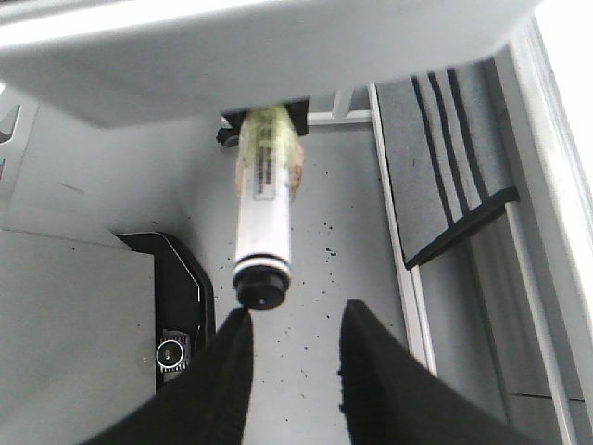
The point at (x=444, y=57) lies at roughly 8.5 centimeters from the camera.
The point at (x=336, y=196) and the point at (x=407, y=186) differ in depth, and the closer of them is the point at (x=407, y=186).
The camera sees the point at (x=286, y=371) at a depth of 96.2 centimeters.
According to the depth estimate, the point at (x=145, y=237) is 101.0 centimeters from the camera.
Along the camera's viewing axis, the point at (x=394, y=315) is 100.1 centimeters out.
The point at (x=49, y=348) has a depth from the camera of 58.0 centimeters.
